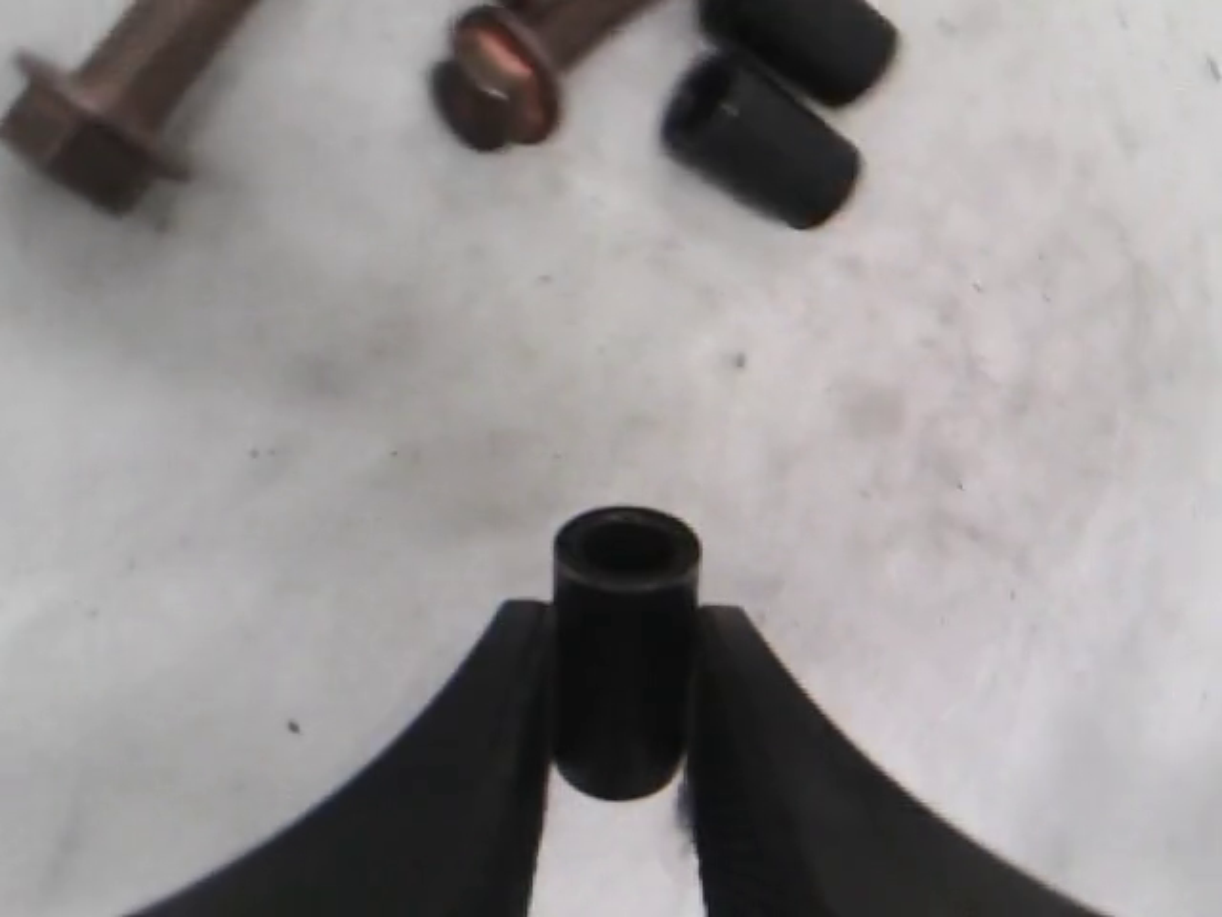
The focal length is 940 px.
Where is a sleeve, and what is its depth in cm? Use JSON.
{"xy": [627, 660], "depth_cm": 10.7}
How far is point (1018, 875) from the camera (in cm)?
6.4
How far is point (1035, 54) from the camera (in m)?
0.21
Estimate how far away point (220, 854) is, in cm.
13.7
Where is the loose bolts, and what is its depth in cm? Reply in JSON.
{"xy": [499, 77], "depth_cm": 12.4}
